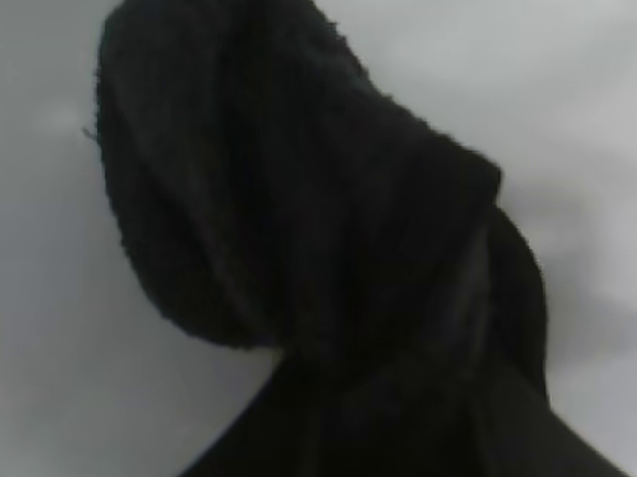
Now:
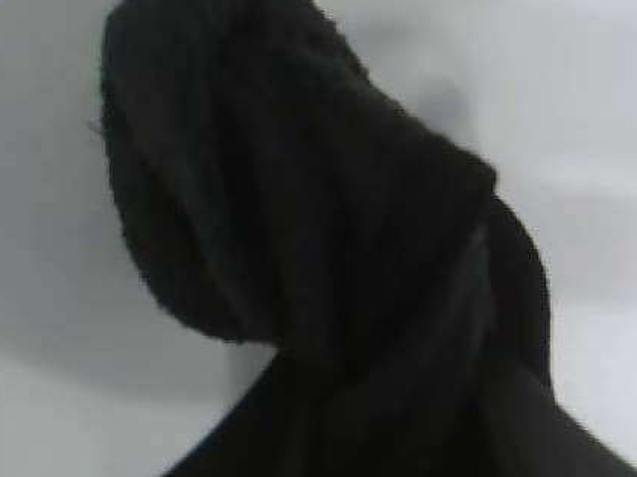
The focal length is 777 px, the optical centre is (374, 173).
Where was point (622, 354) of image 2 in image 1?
out of view
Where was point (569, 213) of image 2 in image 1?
out of view
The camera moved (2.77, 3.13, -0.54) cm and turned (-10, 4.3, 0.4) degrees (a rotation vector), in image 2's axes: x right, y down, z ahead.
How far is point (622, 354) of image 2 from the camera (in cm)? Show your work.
Same point in image 1: out of view, so can't triangulate
Depth by eye: about 14.8 cm
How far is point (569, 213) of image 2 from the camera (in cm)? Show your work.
Same point in image 1: out of view, so can't triangulate
Depth by eye: about 14.4 cm
